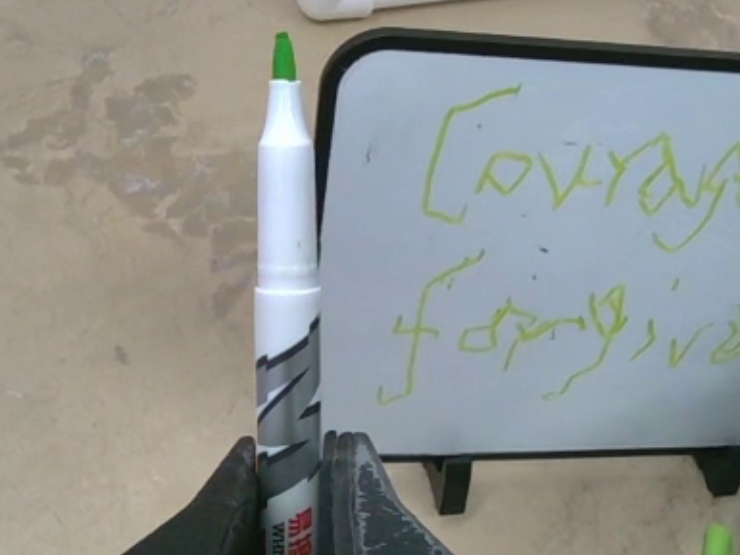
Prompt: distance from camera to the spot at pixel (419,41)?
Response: The camera is separated from the spot at pixel (419,41) by 0.256 m.

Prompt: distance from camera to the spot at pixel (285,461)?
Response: The camera is separated from the spot at pixel (285,461) by 0.115 m.

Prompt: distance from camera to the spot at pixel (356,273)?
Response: The camera is separated from the spot at pixel (356,273) by 0.313 m.

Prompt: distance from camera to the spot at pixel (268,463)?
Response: The camera is separated from the spot at pixel (268,463) by 0.115 m.

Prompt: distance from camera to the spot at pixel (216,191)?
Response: The camera is separated from the spot at pixel (216,191) by 0.478 m.

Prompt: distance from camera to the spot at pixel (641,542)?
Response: The camera is separated from the spot at pixel (641,542) by 0.412 m.

